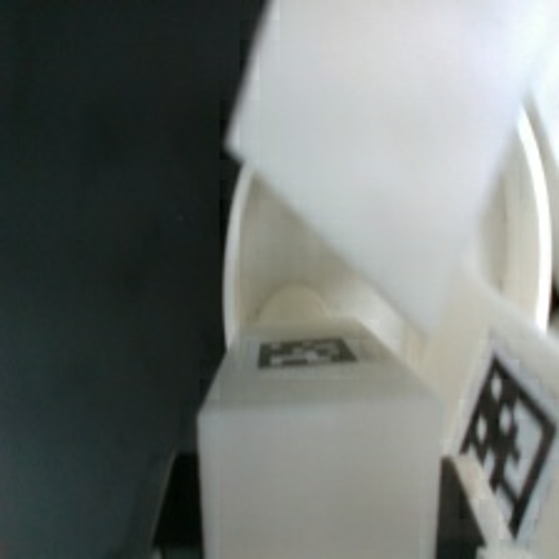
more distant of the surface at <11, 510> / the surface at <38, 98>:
surface at <11, 510>
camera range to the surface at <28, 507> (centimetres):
16.9
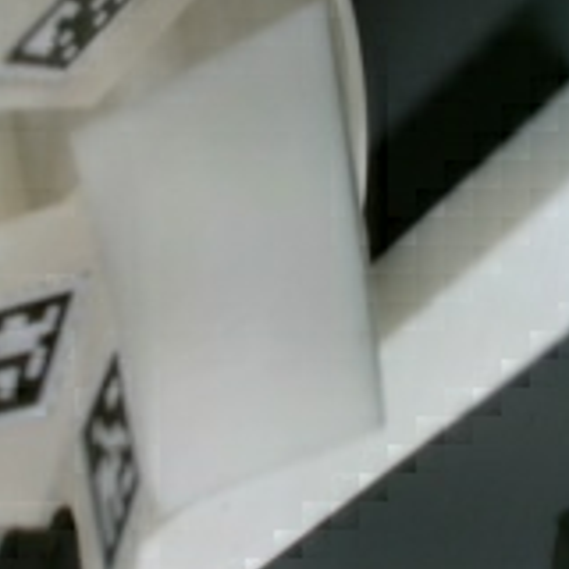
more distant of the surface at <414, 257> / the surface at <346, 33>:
surface at <414, 257>
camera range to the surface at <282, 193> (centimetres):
7.5
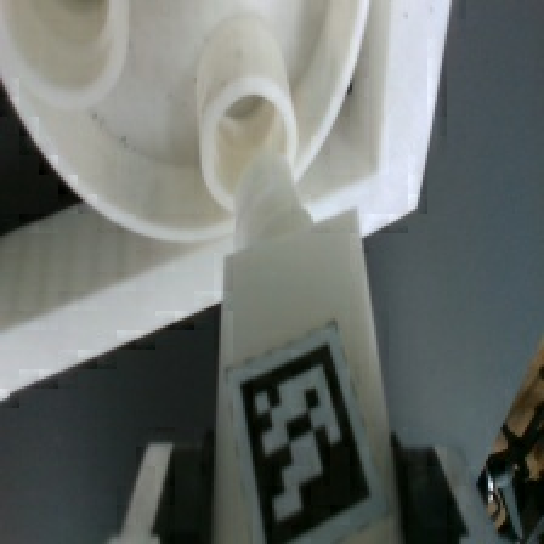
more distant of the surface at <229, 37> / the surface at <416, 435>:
surface at <416, 435>
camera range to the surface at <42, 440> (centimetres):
22.3
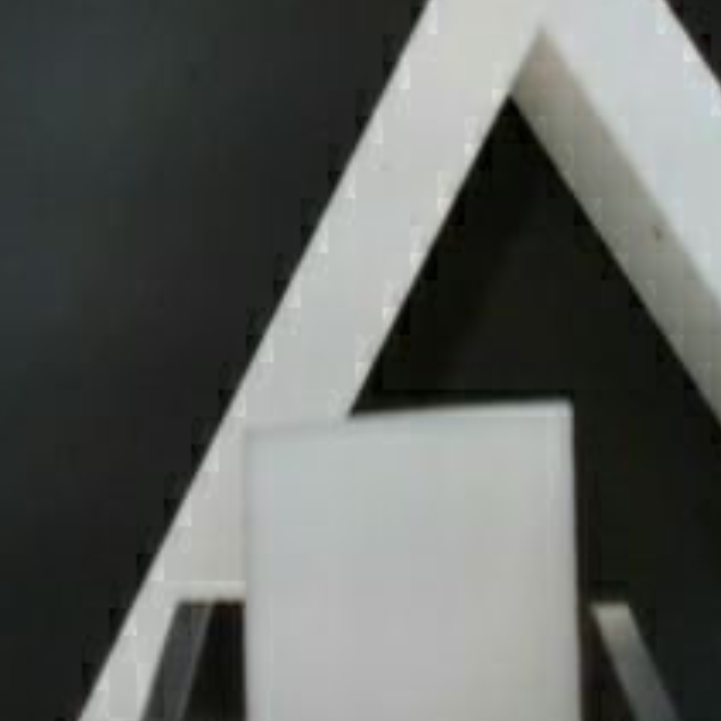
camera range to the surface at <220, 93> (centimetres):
14.7
